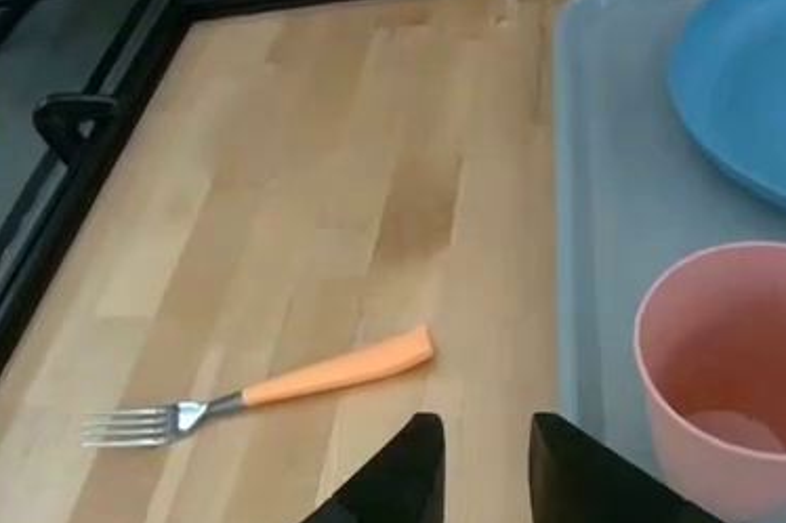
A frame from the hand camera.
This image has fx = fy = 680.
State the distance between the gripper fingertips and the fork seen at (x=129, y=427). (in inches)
Approximately 13.7 inches.

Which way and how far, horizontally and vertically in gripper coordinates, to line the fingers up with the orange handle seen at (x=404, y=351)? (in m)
Left by 0.021 meters, down by 0.085 meters.

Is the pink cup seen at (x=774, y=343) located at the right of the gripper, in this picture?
Yep.

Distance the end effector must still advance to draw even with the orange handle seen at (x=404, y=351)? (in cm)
Approximately 25.3 centimeters.

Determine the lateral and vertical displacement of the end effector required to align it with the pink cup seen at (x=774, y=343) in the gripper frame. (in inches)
Right by 5.0 inches, down by 1.6 inches.

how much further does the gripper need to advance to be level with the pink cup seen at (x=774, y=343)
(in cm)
Approximately 15.1 centimeters.

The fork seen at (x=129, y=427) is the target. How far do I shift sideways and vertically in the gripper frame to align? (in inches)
Left by 7.3 inches, down by 5.4 inches.

